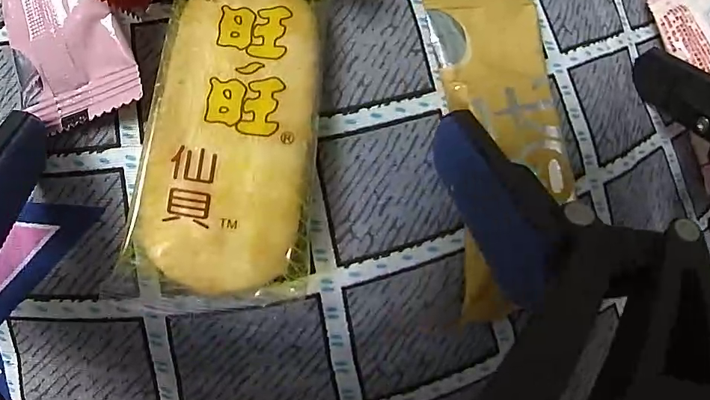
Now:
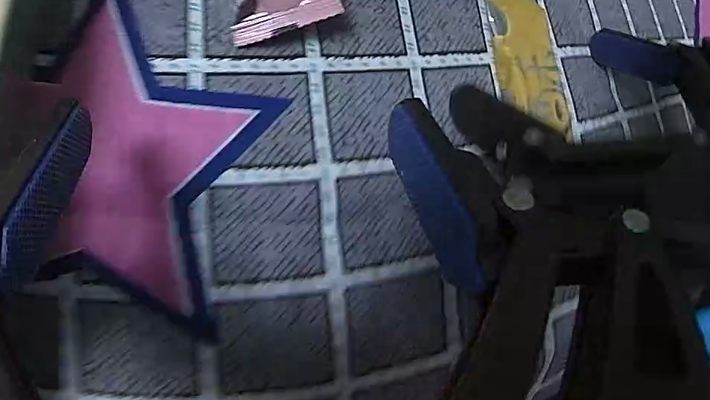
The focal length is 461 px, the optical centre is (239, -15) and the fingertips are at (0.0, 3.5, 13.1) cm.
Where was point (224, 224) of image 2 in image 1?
[32, 361]
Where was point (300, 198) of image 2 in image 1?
[120, 338]
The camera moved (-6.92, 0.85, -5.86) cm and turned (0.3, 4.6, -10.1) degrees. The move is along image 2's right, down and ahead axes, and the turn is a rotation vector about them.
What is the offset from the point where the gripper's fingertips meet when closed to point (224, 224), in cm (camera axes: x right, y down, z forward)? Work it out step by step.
Same point in image 1: (32, 361)
Lens distortion: too large to triangulate
Depth by eye: about 13.1 cm
Right of the camera: about -0.5 cm
Down from the camera: about 7.5 cm
From the fingertips = (right, down, depth) - fingertips = (-0.5, 7.5, 13.1) - (0.0, 3.5, 13.1) = (-0.5, 4.0, 0.0) cm
Is that point where the fingertips would close? no
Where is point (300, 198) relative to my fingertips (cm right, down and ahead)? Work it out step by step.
Same point in image 1: (120, 338)
Lens distortion: too large to triangulate
Depth by eye: about 13.9 cm
Right of the camera: about 2.0 cm
Down from the camera: about 7.0 cm
From the fingertips = (right, down, depth) - fingertips = (2.0, 7.0, 13.9) - (0.0, 3.5, 13.1) = (2.0, 3.5, 0.8) cm
Is that point where the fingertips would close? no
